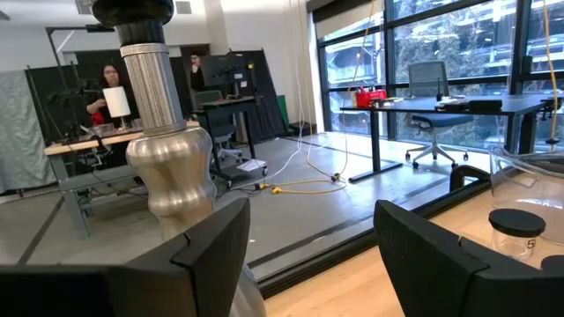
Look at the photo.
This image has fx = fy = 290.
Relative to the gripper, the dark round cap at 515,223 is on the right.
The axial distance from the jaws to the dark round cap at 515,223 is 0.15 m.
The up/down move of the end effector in its own frame that lines it up with the dark round cap at 515,223 is 0.10 m down.
